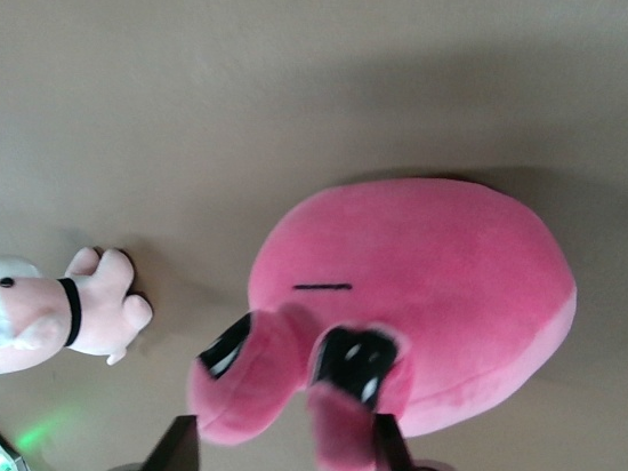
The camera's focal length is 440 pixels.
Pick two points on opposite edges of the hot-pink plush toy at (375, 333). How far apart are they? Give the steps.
Physical size ≈ 14.4 cm
Opposite edges: (305, 202), (428, 431)
Apparent size = √((428 − 305)² + (431 − 202)²) = 260 px
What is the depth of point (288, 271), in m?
0.216
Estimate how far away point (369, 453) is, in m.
0.151
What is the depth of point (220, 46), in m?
0.332
